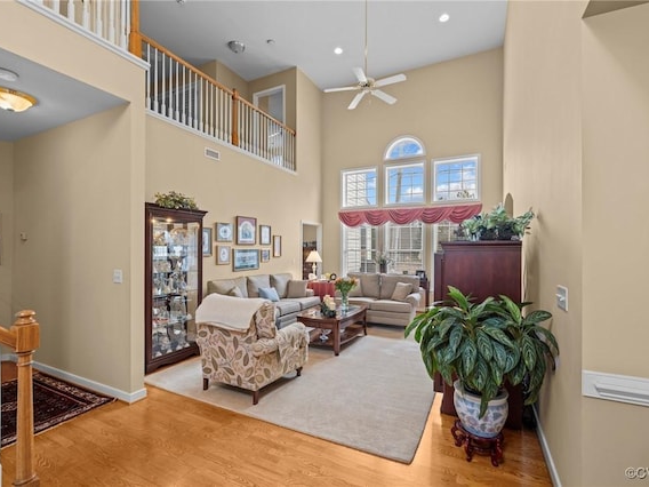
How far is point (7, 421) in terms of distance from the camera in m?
2.76

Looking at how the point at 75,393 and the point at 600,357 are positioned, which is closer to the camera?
the point at 600,357

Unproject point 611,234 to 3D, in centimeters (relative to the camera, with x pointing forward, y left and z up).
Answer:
(154, -143, 4)

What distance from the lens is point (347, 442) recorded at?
244 centimetres

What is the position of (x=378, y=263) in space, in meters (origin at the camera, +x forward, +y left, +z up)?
(7.98, -1.39, -0.51)

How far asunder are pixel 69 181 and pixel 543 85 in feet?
15.7

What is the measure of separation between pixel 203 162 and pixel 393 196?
470 centimetres

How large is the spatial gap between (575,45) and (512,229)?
56.0 inches

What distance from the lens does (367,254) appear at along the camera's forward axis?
27.5 ft

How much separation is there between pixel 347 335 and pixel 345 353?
667 mm

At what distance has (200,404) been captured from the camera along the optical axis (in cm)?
309

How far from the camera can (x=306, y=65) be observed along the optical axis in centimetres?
752

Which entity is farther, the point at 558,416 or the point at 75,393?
the point at 75,393

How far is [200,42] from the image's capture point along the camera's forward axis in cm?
656

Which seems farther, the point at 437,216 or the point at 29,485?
the point at 437,216

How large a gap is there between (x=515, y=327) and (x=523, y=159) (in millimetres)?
2319

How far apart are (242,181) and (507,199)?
4813mm

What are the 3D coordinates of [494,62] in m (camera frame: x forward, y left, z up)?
(6.86, -3.75, 4.00)

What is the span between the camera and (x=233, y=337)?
3105 mm

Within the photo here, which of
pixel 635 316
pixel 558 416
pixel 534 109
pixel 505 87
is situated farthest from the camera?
pixel 505 87

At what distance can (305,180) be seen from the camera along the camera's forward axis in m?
8.15

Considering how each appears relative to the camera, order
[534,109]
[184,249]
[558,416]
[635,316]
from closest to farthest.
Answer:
[635,316] → [558,416] → [534,109] → [184,249]

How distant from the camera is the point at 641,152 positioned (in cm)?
148
